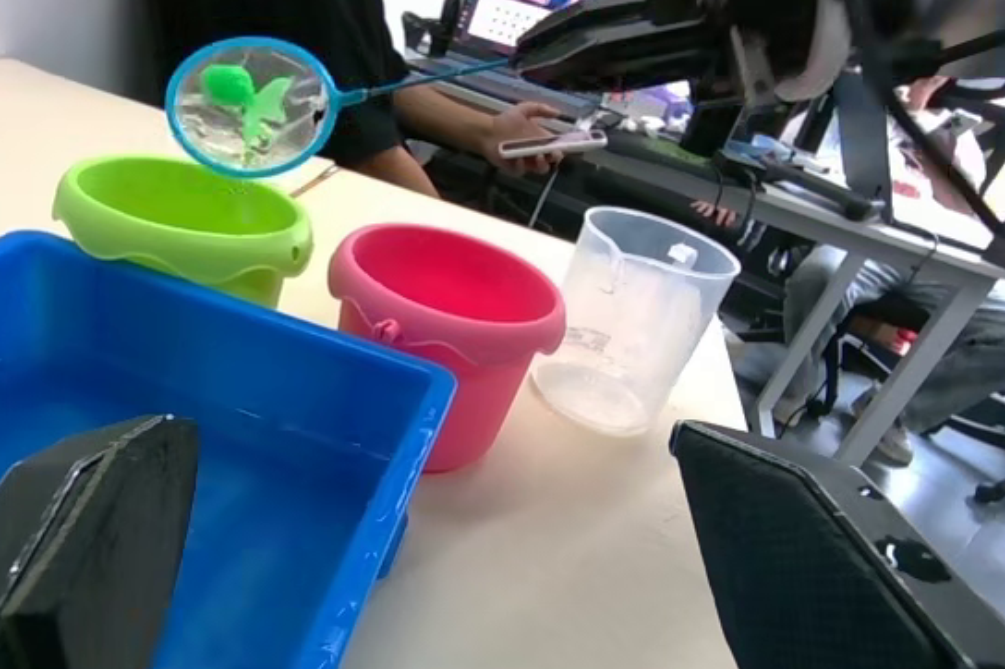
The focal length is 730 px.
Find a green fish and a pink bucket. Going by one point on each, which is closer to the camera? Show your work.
Green fish: at (228, 85), depth ≈ 31.2 cm
Pink bucket: at (459, 294), depth ≈ 39.8 cm
Depths: 31.2 < 39.8
Closer to the camera: green fish
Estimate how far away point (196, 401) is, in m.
0.309
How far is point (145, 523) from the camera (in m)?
0.078
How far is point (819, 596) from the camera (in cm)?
6.8
